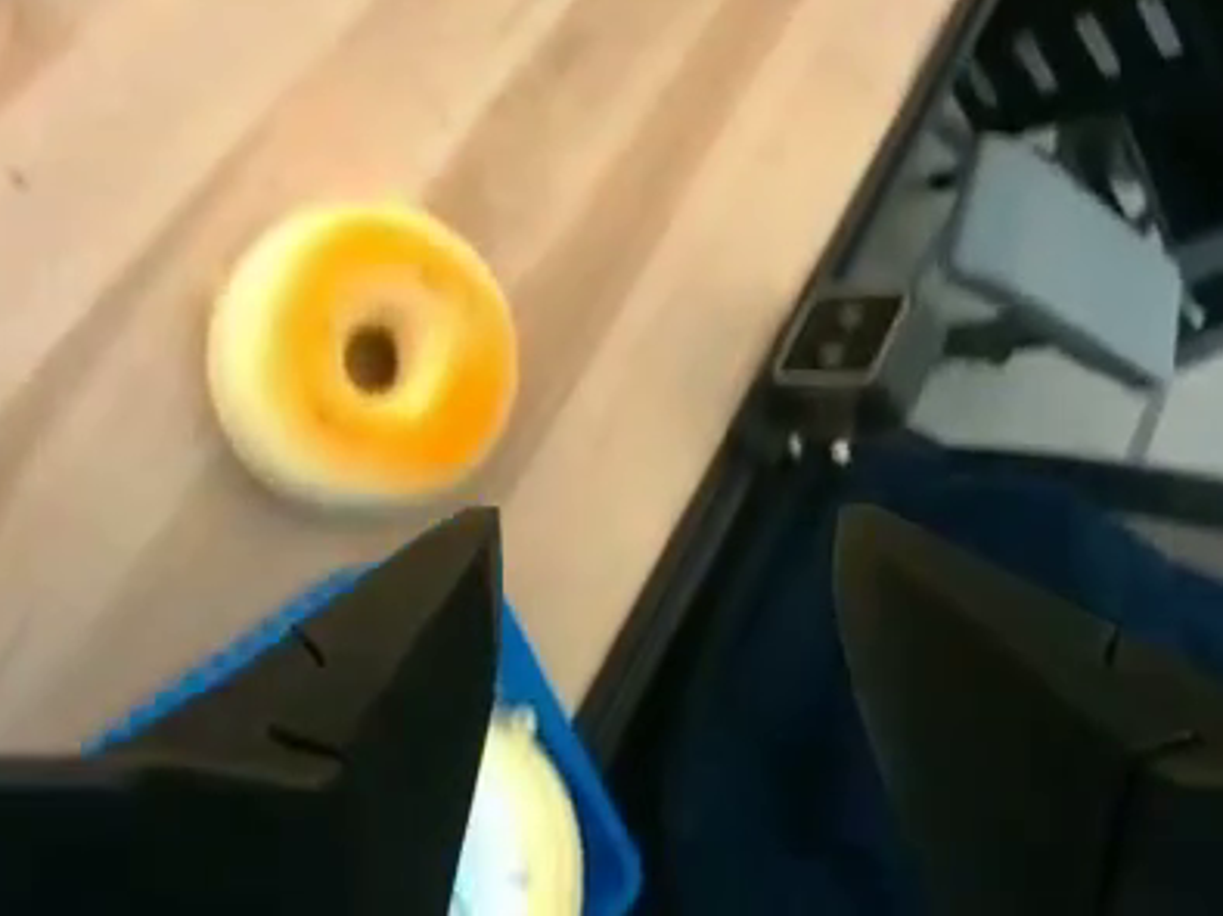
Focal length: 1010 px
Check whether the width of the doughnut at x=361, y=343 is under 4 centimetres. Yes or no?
no
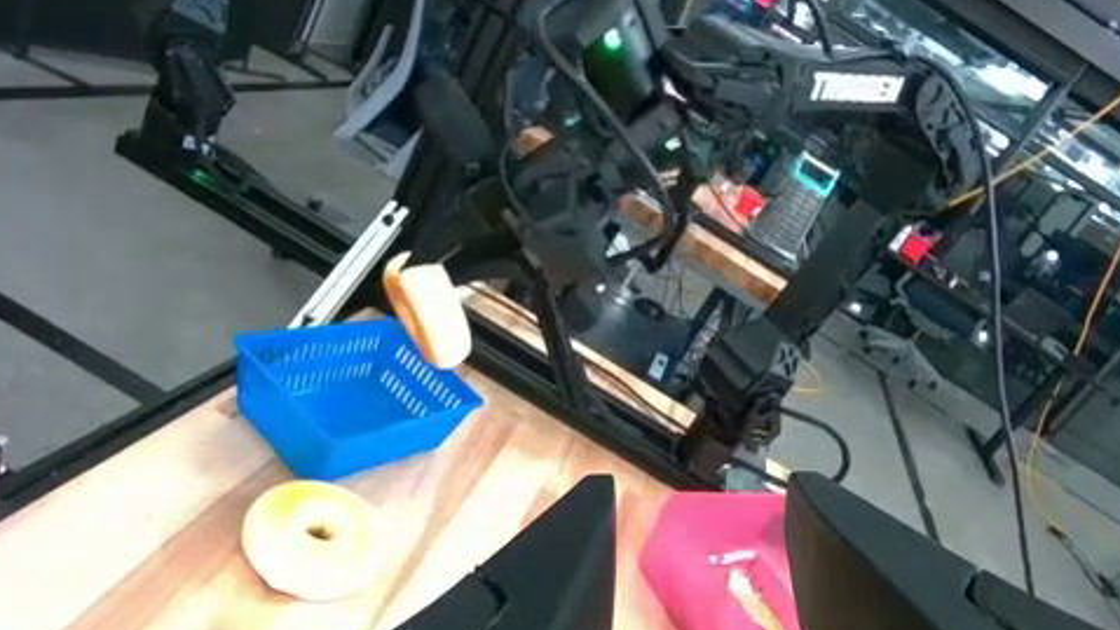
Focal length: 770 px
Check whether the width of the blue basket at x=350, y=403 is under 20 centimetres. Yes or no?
yes
